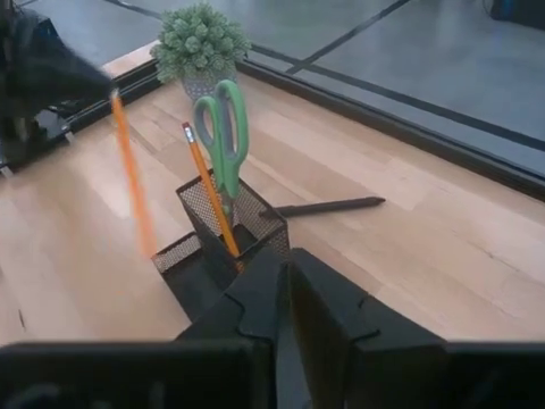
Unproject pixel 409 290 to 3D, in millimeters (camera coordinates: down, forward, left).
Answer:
(83, 360, -132)

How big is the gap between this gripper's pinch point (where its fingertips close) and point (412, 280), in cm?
29.5

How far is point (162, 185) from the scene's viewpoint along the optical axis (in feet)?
1.665

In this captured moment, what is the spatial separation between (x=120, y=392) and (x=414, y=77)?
266.4 centimetres

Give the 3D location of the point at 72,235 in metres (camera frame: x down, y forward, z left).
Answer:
(0.041, 0.462, 0.261)

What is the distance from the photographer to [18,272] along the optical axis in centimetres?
43.1

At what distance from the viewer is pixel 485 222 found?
40.3cm

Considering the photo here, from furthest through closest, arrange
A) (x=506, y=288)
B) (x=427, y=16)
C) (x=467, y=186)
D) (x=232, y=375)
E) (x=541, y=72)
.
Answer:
(x=427, y=16), (x=541, y=72), (x=467, y=186), (x=506, y=288), (x=232, y=375)

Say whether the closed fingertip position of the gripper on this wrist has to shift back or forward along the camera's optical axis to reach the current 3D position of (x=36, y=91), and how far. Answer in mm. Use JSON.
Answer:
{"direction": "forward", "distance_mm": 186}

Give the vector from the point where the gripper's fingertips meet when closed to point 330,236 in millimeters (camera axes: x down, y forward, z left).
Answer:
(18, 304, -59)

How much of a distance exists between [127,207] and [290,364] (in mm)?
300

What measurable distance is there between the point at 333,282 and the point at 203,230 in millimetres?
288

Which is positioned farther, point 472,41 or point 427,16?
point 427,16

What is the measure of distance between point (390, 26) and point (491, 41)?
73.5 cm

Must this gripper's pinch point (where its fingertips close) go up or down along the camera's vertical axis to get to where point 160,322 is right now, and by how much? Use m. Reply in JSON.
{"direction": "down", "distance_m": 0.101}

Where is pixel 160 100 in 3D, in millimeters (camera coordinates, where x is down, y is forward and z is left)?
(-194, 670, 209)

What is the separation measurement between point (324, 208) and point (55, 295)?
1.068 feet

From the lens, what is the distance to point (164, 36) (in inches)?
21.81

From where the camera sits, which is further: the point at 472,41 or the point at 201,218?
the point at 472,41

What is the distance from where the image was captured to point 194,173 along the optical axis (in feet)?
1.695

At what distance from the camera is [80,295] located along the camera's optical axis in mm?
397

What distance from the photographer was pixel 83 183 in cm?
53.1

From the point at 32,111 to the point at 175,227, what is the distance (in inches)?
7.88

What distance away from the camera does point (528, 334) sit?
0.319 m

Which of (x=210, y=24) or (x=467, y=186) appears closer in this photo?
(x=467, y=186)

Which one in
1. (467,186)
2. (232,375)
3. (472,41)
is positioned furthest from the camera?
(472,41)

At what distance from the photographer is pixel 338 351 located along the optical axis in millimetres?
61
